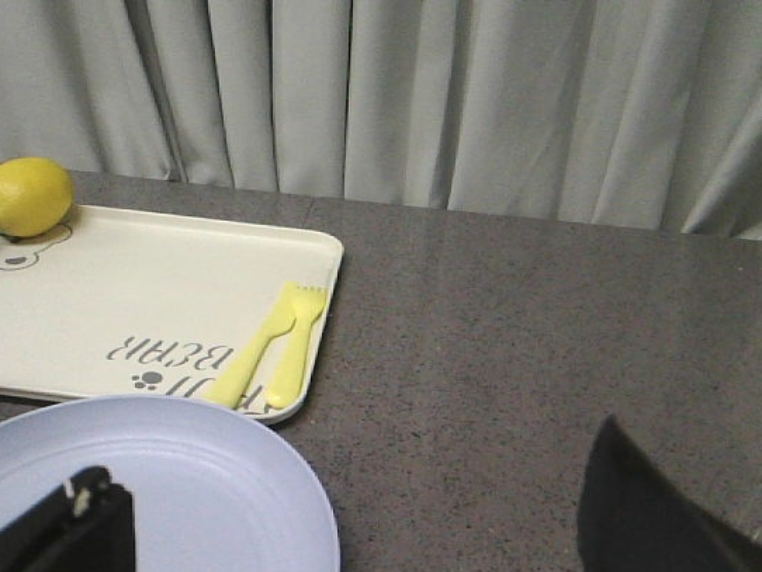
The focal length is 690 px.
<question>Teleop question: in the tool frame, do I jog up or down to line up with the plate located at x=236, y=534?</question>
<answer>down</answer>
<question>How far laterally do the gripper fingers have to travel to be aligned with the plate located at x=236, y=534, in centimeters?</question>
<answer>left: 5.7cm</answer>
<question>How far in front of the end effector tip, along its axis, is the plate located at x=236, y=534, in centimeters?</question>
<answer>approx. 20.1cm</answer>
